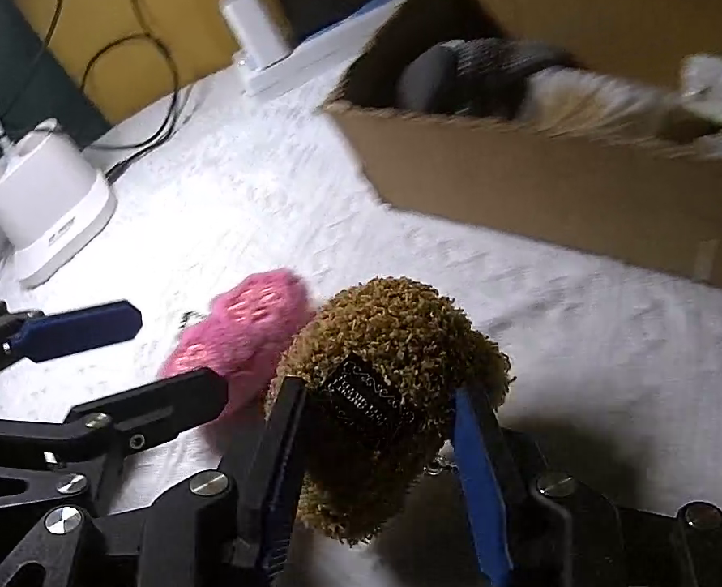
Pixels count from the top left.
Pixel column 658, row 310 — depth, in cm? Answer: 15.3
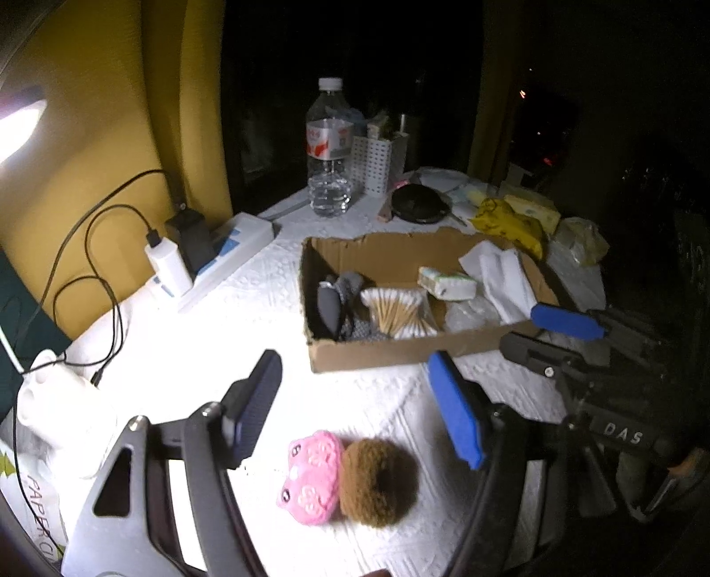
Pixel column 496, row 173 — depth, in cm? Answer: 85.8
